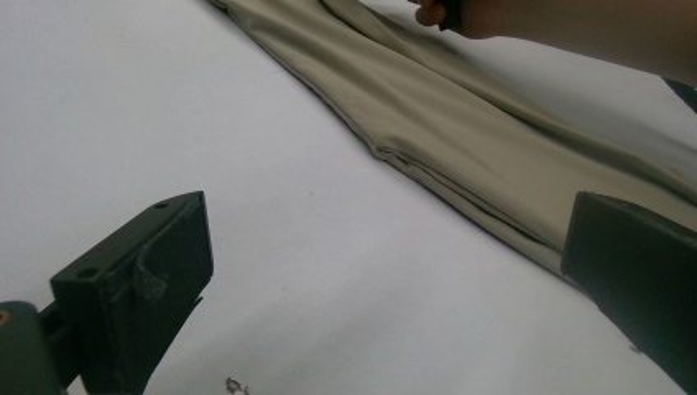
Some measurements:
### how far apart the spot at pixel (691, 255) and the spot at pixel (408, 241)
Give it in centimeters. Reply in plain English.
From the spot at pixel (691, 255) to the spot at pixel (408, 241) it is 11.0 cm.

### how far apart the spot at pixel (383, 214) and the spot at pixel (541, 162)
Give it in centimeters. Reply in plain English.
From the spot at pixel (383, 214) to the spot at pixel (541, 162) it is 13.8 cm.

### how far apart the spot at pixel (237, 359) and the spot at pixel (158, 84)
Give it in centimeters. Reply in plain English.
From the spot at pixel (237, 359) to the spot at pixel (158, 84) it is 16.5 cm.

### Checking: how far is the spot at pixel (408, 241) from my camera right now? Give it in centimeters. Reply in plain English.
Seen from the camera, the spot at pixel (408, 241) lies at a depth of 16.8 cm.

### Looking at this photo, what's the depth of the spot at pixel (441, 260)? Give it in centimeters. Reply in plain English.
Looking through the camera, the spot at pixel (441, 260) is about 16.4 cm away.

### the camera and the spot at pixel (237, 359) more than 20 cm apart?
No

